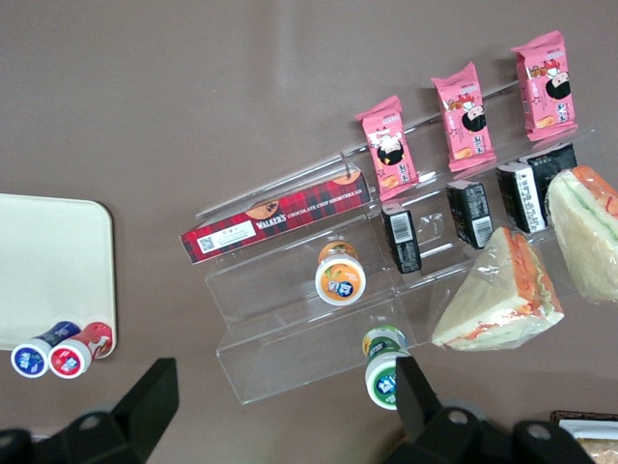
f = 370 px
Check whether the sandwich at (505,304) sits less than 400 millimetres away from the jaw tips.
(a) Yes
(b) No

(a)

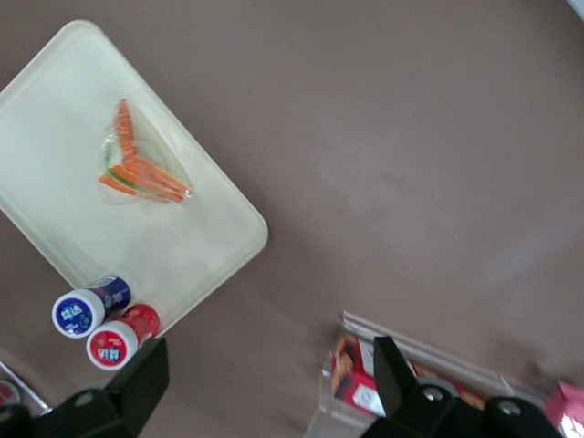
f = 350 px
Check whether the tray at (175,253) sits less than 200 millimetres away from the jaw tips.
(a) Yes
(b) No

(b)

